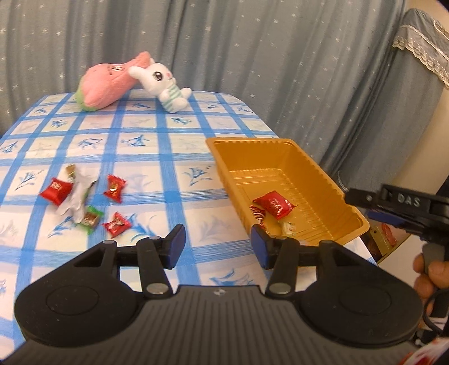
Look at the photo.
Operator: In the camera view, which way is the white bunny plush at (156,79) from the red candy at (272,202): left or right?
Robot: left
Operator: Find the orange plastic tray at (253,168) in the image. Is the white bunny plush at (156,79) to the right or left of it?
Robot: left
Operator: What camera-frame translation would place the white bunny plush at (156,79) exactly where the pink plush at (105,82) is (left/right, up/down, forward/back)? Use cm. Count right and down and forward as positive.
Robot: (-13.8, +0.4, -2.9)
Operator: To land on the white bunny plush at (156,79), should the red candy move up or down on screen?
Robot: up
